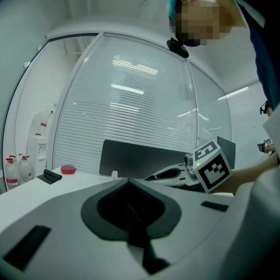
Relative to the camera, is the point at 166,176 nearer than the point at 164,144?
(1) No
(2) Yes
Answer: (2)
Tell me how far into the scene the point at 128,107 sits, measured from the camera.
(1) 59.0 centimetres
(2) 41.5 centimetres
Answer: (1)
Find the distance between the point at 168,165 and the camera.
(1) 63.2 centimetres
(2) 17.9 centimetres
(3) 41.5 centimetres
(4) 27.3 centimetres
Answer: (1)
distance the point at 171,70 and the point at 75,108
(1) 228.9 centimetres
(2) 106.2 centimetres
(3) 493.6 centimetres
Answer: (2)
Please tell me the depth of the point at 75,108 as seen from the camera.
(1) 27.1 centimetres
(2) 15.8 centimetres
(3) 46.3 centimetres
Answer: (3)
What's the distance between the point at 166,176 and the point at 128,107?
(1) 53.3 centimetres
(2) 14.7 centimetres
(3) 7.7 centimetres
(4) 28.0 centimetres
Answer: (1)
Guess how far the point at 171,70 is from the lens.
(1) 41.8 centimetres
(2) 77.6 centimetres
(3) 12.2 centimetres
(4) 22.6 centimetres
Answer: (2)
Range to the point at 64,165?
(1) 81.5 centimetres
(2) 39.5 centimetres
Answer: (2)
